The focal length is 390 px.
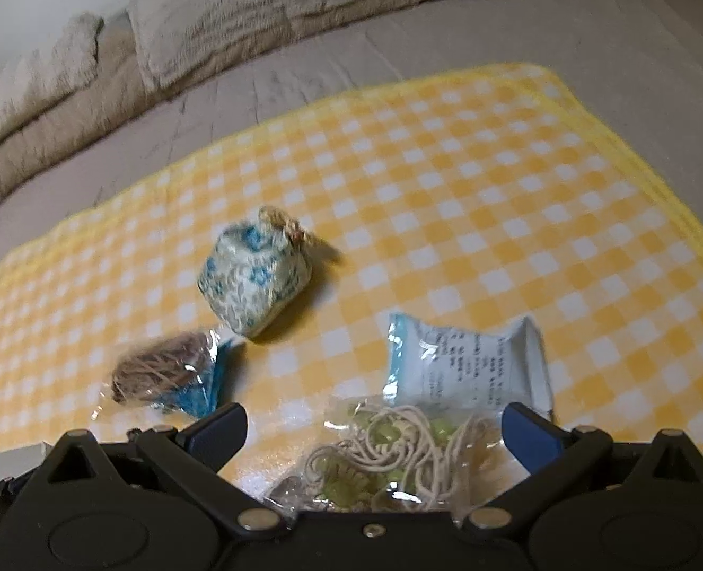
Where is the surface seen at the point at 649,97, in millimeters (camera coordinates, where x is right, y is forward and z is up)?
(357, 340, 240)

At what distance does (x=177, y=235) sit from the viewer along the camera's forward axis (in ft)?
1.23

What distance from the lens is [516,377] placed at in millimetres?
203

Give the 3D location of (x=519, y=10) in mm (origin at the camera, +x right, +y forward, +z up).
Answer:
(286, 532, 498)

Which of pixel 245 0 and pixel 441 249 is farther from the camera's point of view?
pixel 245 0

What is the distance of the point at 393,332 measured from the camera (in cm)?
23.5

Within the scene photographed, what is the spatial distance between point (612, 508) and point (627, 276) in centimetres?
24.5

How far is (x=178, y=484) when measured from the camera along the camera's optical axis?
0.06 m

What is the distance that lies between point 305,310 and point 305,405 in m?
0.07

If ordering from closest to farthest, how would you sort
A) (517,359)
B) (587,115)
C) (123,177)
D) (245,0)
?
1. (517,359)
2. (587,115)
3. (123,177)
4. (245,0)

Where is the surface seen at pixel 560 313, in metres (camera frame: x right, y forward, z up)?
(0.136, 0.232, -0.017)

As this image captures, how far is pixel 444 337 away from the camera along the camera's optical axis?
22.0 cm

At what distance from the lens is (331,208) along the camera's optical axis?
1.099ft

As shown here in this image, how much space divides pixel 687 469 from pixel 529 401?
0.15m

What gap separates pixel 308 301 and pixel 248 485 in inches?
5.30

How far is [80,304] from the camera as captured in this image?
1.195ft

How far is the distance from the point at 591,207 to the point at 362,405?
0.24 meters

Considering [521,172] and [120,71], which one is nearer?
[521,172]

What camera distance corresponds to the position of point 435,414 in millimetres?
208

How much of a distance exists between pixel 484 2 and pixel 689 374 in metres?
0.71

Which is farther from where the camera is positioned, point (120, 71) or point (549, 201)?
point (120, 71)

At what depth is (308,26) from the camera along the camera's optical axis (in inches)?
24.06

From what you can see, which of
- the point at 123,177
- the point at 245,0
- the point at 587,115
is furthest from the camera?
the point at 245,0
